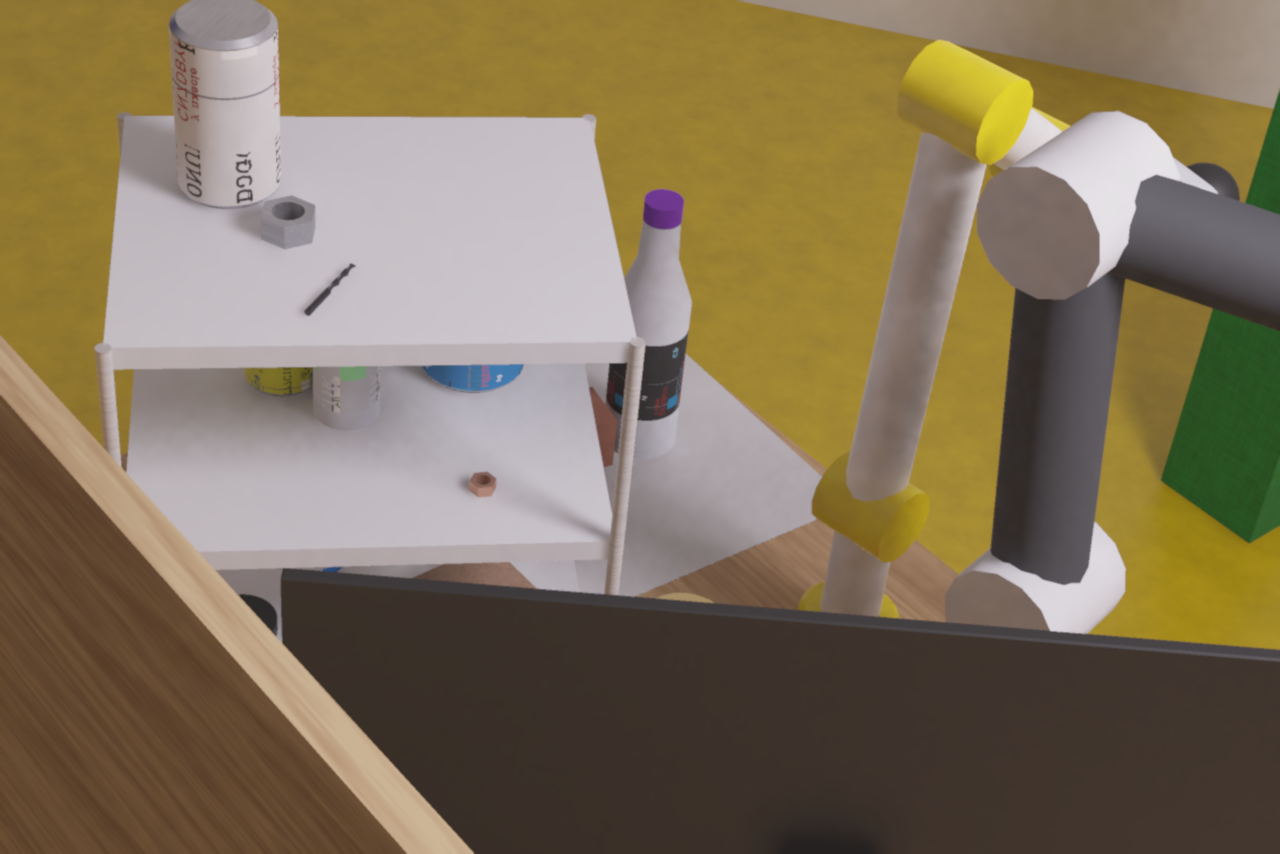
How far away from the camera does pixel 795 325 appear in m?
3.216

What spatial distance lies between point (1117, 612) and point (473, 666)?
6.185 feet

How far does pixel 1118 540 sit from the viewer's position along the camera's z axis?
290.1cm

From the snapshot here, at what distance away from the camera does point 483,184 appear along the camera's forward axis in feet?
4.803

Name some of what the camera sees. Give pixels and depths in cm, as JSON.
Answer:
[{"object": "can", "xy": [226, 102], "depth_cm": 136.3}, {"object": "nut", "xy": [288, 222], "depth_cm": 138.0}]

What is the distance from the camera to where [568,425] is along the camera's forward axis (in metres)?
1.534

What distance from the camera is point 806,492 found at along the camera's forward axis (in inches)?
70.00

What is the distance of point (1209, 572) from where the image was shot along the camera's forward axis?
2.867 m

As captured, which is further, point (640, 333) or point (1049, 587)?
point (640, 333)

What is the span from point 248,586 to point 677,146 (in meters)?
2.069

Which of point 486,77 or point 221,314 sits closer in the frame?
point 221,314

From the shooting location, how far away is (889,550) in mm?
1545

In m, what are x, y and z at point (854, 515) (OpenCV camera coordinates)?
(0.149, 0.062, 1.536)

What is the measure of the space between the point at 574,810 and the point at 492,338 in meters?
0.342

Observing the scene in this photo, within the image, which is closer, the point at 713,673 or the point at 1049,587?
the point at 713,673

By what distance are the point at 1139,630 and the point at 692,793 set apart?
5.858ft

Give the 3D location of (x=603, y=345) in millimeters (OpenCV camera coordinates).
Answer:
(-22, -50, 1341)

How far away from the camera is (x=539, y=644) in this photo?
1029 millimetres
